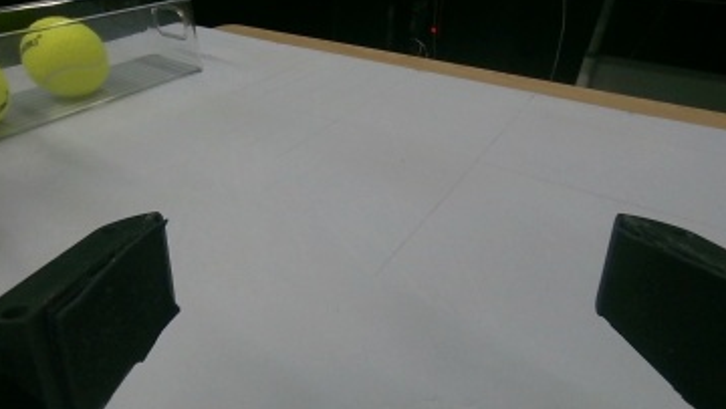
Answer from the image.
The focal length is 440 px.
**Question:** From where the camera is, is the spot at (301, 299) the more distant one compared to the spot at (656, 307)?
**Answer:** yes

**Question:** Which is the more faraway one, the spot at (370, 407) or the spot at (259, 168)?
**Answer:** the spot at (259, 168)

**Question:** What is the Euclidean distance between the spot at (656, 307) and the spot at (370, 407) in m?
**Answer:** 0.11 m

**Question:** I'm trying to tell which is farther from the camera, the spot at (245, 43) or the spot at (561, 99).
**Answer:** the spot at (245, 43)

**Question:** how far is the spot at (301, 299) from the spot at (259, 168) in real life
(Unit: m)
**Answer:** 0.13 m

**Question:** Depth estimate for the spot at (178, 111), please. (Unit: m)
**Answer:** 0.37 m

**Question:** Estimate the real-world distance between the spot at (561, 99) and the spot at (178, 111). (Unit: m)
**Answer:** 0.34 m

